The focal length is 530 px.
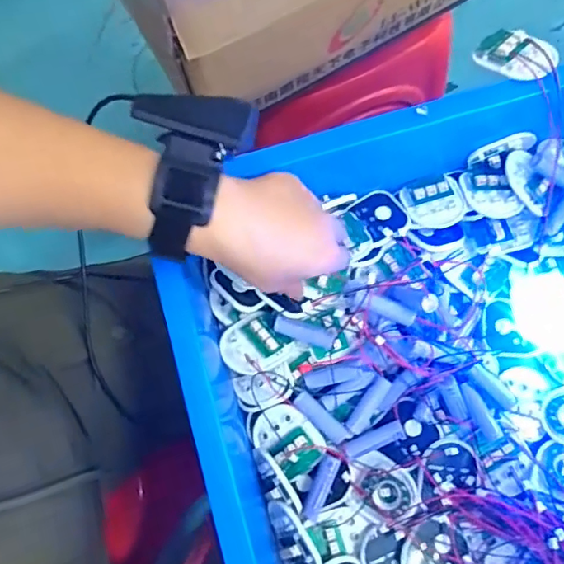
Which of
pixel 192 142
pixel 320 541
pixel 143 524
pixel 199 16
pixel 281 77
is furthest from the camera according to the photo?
pixel 143 524

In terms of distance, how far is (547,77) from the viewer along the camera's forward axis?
0.386 m

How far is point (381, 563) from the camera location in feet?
1.305

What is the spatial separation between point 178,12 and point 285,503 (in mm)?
353

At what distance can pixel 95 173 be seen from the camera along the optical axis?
306 mm

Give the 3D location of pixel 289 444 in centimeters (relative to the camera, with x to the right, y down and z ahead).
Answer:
(0.7, 13.2, 42.0)

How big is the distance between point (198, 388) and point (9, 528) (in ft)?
0.505

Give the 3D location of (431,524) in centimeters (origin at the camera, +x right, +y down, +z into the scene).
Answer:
(11.8, 19.1, 40.5)

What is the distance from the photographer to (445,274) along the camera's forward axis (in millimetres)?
442

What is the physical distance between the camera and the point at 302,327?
427mm

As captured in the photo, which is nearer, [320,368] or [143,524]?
[320,368]

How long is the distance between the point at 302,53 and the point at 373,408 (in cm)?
29.9

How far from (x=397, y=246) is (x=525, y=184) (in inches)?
4.60

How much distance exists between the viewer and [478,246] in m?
0.444

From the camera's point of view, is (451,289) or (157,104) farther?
(451,289)

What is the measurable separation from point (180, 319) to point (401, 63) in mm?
371

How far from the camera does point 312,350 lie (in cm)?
44.2

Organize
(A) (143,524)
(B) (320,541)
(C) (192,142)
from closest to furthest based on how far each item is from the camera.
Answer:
(C) (192,142) < (B) (320,541) < (A) (143,524)

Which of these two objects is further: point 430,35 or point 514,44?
point 430,35

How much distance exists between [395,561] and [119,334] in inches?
11.17

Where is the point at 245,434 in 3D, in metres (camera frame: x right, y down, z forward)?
(-0.030, 0.126, 0.431)

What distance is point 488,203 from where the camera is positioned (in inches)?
17.14

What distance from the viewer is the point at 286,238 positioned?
333 millimetres
